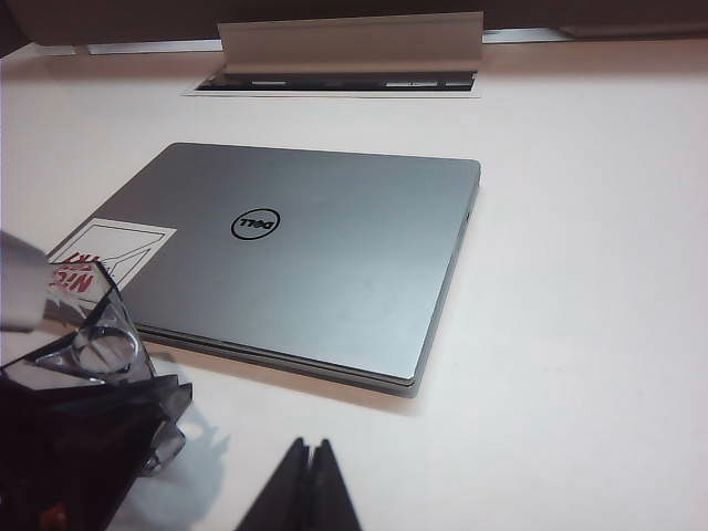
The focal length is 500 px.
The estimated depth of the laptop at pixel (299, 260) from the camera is 36 cm.
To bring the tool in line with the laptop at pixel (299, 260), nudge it left.
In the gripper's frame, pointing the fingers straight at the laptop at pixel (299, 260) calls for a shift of 4 cm left and 11 cm down.
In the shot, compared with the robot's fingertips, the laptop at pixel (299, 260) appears higher.
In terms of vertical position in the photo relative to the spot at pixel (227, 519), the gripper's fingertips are further up.
